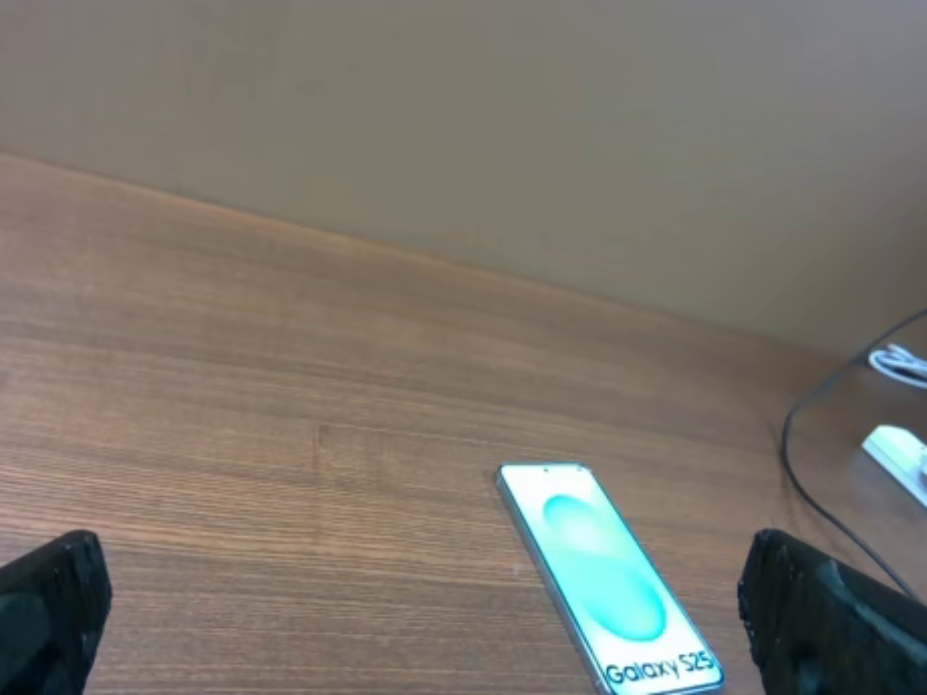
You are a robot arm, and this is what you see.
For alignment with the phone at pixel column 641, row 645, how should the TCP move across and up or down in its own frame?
The alignment correction needed for the phone at pixel column 641, row 645 in the gripper's own frame is 10.1 cm to the right and 19.7 cm down.
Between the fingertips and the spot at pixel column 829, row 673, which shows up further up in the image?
The fingertips are further up in the image.
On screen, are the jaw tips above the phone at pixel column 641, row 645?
Yes.
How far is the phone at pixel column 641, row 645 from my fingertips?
The separation between the fingertips and the phone at pixel column 641, row 645 measures 26.3 cm.
